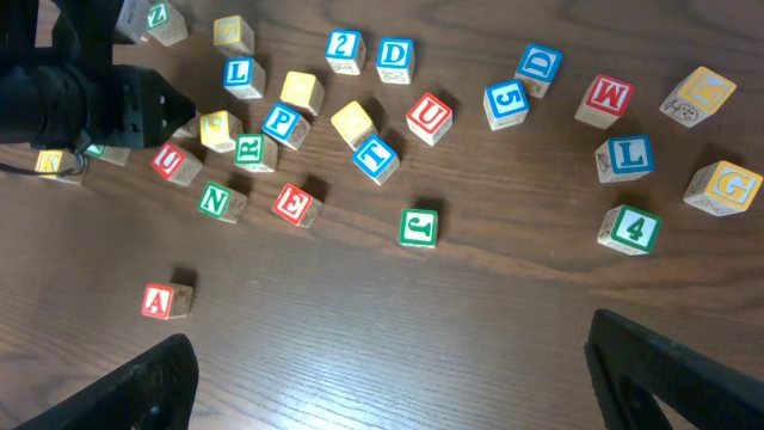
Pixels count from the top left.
In a horizontally mirrored copy of this shot, the blue-lettered block at (x=505, y=100) sits on which side of the cube at (x=629, y=228), left or right?
Right.

Which way, left or right in the camera's view, would the cube at (x=629, y=228) move if kicked on the side turned toward the blue-lettered block at (x=505, y=100)?
Right.

